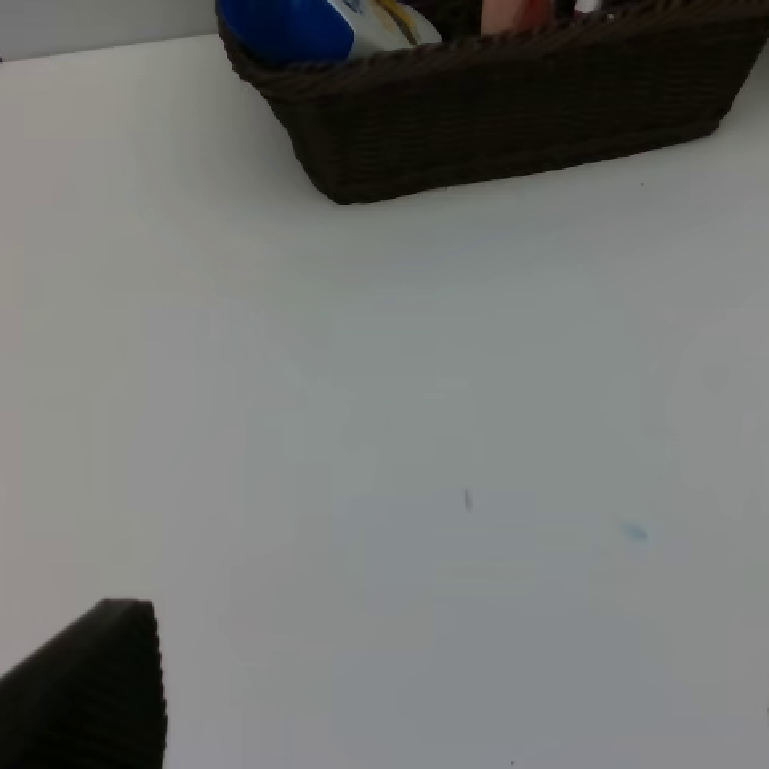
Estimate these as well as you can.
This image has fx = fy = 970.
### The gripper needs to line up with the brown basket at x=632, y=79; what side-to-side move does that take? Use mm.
95 millimeters to the right

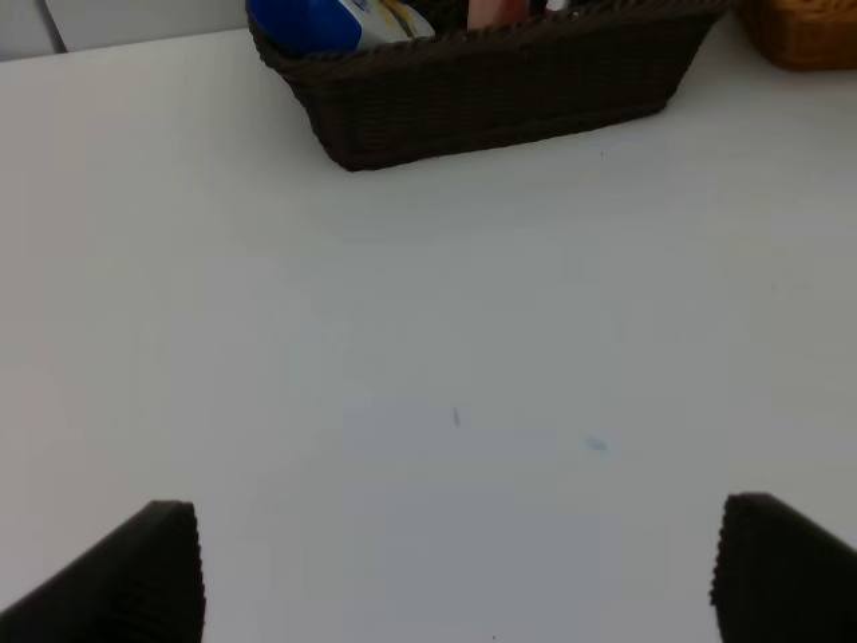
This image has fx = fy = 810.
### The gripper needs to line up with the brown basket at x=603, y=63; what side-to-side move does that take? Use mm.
101 millimeters to the right

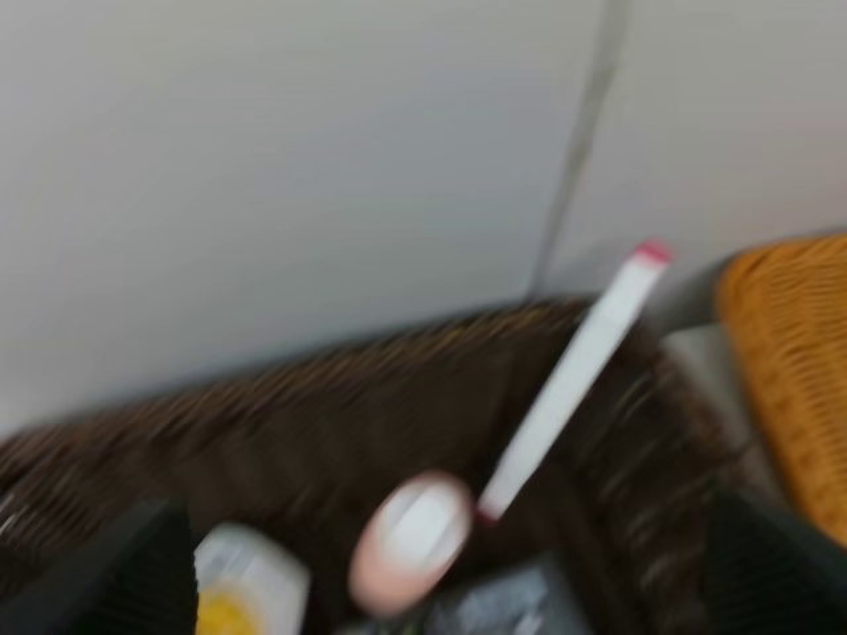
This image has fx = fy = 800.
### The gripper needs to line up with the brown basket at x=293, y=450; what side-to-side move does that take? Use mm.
64 millimeters to the left

